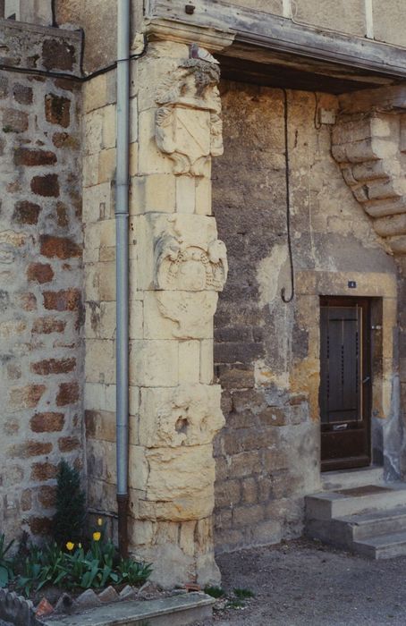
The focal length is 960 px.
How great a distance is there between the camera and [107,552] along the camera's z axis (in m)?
5.95

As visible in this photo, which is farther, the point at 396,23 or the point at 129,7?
the point at 396,23

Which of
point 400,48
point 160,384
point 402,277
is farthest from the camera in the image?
point 402,277

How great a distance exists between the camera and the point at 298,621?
19.2 ft

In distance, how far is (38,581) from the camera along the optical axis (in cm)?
570

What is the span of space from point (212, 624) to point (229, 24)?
12.1 ft

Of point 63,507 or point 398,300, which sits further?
point 398,300

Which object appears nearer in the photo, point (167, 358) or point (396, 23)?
point (167, 358)

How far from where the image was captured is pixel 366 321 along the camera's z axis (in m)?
8.55

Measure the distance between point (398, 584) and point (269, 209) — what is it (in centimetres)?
299

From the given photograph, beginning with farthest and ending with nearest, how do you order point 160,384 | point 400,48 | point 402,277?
point 402,277 > point 400,48 > point 160,384

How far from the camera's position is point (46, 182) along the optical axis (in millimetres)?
6426

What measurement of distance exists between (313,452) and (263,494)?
2.06ft

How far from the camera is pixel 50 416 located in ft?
21.1

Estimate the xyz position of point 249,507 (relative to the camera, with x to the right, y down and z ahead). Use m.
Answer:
(0.36, 1.51, 7.46)

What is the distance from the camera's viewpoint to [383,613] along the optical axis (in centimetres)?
609

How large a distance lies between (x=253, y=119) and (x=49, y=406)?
9.24ft

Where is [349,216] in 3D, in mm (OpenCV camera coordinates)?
(1252, -823, 8234)

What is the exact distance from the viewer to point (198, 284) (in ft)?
19.6

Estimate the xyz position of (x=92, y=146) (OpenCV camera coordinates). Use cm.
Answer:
(-74, -112, 646)

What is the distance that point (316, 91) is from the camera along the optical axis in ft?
26.0

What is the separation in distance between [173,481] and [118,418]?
518 millimetres

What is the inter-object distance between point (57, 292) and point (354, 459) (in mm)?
3340
